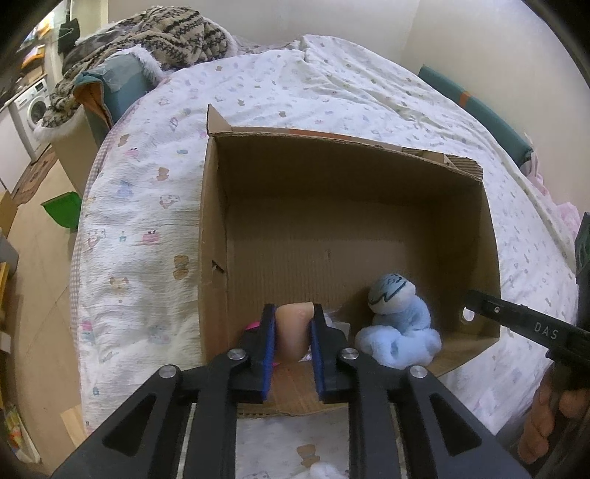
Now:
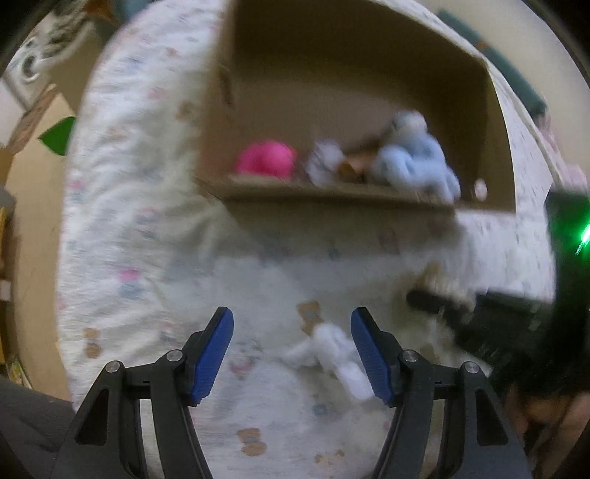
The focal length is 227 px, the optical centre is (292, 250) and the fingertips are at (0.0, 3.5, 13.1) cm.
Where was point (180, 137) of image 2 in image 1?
[180, 298]
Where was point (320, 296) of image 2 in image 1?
[317, 440]
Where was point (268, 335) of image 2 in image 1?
[275, 469]
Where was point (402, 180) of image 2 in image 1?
[385, 367]
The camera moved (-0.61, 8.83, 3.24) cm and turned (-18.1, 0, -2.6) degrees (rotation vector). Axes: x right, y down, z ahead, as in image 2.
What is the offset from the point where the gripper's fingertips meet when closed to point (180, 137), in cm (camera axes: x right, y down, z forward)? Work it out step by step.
Same point in image 1: (180, 298)
Lens distortion: too large to triangulate
Depth by eye ~ 18.5 cm
Right of the camera ~ -11.0 cm
Down from the camera ~ -11.2 cm
Offset = (right, down, depth) - fingertips = (-11.0, -11.2, 18.5) - (0.0, 3.5, 13.1) = (-11.0, -14.7, 5.4) cm
Between the fingers? no
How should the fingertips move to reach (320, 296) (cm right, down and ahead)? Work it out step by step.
Same point in image 1: (317, 440)
Lens distortion: too large to triangulate
Depth by eye ~ 17.6 cm
Right of the camera = (x - centre x) * depth / focal length = (320 - 292) * 17.6 / 227 = 2.2 cm
Down from the camera = (y - centre y) * depth / focal length = (296 - 250) * 17.6 / 227 = 3.6 cm
Offset = (right, down, depth) - fingertips = (2.2, 3.6, 17.6) - (0.0, 3.5, 13.1) = (2.2, 0.1, 4.5) cm
Between the fingers? no
